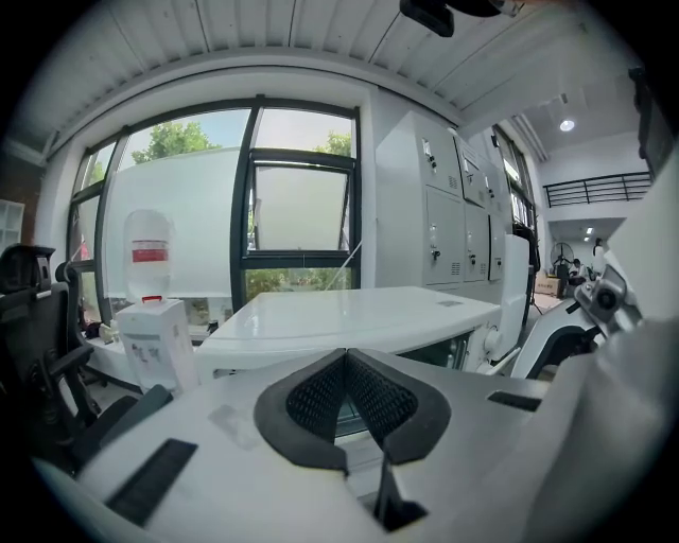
The camera sees the surface at (341,216) at a depth of one hundred thirty-six centimetres.
The distance between the lens and the surface at (261,210) is one hundred eighteen centimetres.
The surface at (381,329) is at a depth of sixteen centimetres.
Of the surface at (223,295) and the surface at (425,228), the one in front from the camera's view is the surface at (425,228).
